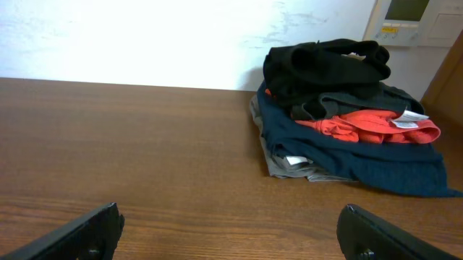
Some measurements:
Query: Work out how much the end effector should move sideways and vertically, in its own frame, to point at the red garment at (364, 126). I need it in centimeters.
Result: Aligning the claw with the red garment at (364, 126) in the gripper's frame takes 19.8 cm to the right and 6.8 cm down.
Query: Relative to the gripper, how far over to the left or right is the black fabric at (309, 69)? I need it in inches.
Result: It comes to 4.9 in to the right.
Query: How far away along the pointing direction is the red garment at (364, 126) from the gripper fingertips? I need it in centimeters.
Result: Still 24.6 cm.
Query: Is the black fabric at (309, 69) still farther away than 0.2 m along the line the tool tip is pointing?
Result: yes
